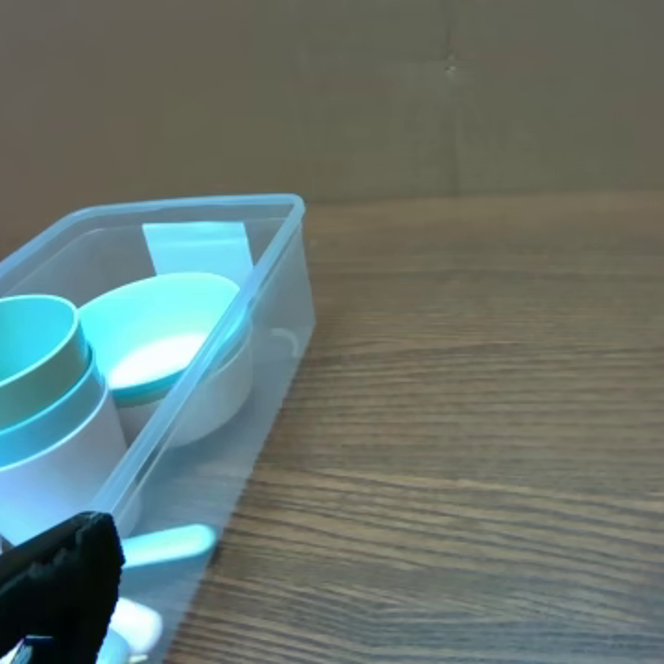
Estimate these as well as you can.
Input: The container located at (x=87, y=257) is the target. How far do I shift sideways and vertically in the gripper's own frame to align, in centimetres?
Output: Left 22.8 centimetres, down 6.3 centimetres
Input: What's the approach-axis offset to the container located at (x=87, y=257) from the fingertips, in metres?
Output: Approx. 0.346 metres
